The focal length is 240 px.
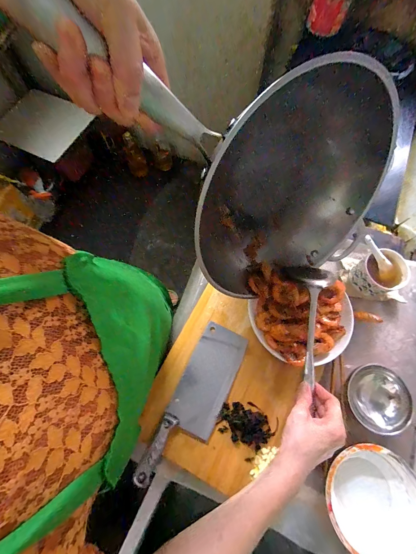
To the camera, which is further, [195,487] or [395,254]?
[395,254]

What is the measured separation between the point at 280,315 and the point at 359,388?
204mm

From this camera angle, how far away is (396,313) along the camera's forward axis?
527 millimetres

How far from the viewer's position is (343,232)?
48.5 cm

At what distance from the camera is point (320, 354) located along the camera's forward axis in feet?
1.497

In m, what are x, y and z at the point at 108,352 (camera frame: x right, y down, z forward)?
(-0.093, 0.071, 0.229)

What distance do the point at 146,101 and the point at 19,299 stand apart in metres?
0.192

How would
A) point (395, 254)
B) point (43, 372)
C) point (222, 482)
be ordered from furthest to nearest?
point (395, 254)
point (222, 482)
point (43, 372)

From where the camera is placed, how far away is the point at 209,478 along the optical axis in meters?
0.426

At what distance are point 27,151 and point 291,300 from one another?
459 millimetres

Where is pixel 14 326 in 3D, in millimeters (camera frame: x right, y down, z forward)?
(-139, 35, 176)

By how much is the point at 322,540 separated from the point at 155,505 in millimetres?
288

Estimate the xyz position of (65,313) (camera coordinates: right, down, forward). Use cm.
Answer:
(-12.2, 3.1, 20.9)

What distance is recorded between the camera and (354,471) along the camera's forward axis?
446 millimetres

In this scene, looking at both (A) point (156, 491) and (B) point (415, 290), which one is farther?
(B) point (415, 290)

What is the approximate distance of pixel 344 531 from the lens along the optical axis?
391 millimetres

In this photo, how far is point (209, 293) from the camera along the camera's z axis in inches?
20.10

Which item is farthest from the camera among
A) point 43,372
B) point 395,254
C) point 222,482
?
point 395,254

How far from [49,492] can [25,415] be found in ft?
0.179

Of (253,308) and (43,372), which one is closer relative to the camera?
(43,372)

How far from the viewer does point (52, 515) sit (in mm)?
162

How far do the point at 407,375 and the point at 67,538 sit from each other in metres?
0.616

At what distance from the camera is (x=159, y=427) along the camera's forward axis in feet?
1.387
